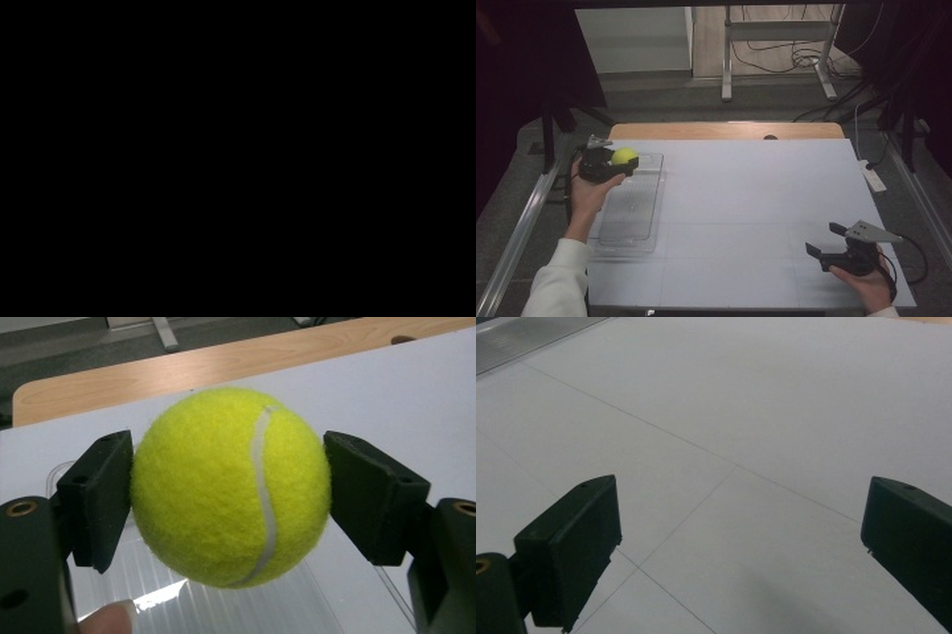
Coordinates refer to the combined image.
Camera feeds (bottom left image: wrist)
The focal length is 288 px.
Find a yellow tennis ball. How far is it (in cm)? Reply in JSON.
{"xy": [230, 488], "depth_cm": 8.1}
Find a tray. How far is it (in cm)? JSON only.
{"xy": [239, 609], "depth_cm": 20.0}
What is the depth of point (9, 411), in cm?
126.2
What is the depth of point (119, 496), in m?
0.094
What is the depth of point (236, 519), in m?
0.082
